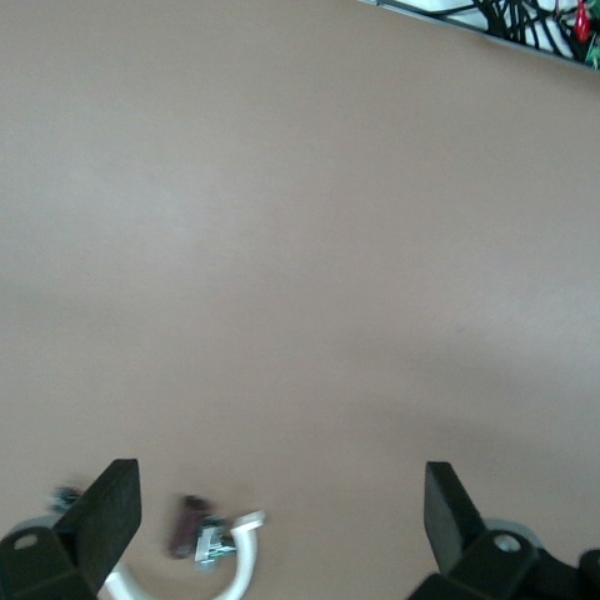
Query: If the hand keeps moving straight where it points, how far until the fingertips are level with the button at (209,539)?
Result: 348 millimeters
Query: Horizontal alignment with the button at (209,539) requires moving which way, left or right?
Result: left
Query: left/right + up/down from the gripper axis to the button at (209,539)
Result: left: 104 millimeters; down: 227 millimeters
